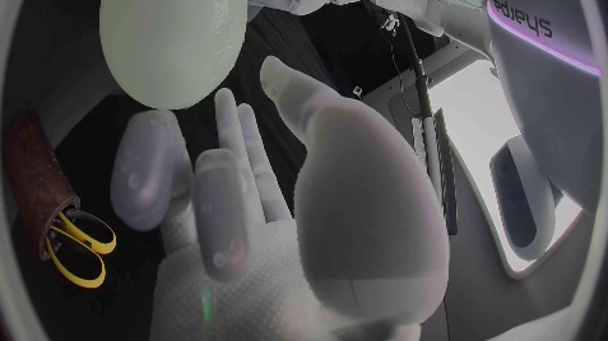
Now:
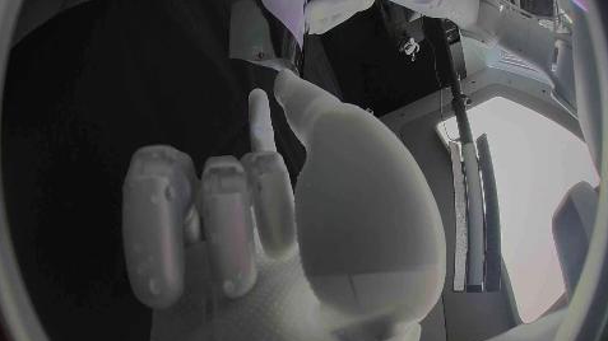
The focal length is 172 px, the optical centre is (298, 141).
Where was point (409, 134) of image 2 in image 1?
[396, 105]
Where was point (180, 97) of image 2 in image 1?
[189, 116]
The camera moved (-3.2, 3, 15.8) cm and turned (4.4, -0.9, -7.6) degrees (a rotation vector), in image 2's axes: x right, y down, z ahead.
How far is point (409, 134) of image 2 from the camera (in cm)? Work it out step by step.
Match in image 1: (396, 105)
Lens distortion: too large to triangulate
Depth by eye ≈ 201.5 cm
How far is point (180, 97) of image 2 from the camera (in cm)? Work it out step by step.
Match in image 1: (189, 116)
Lens distortion: too large to triangulate
Depth by eye ≈ 53.0 cm
